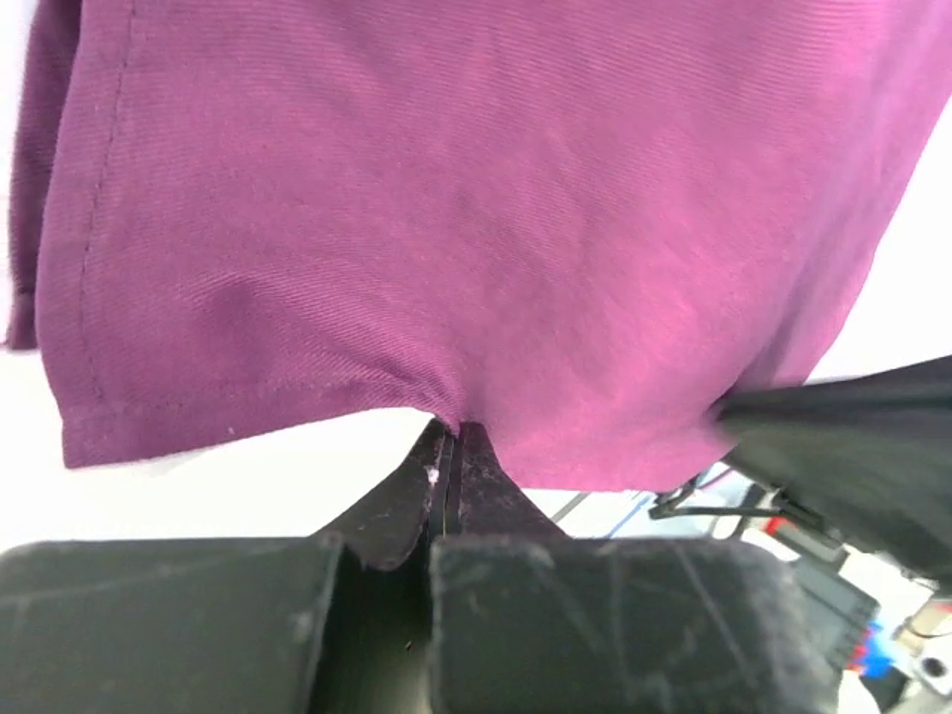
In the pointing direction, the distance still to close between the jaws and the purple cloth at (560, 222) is 3 cm.
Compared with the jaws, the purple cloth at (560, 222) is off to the right.
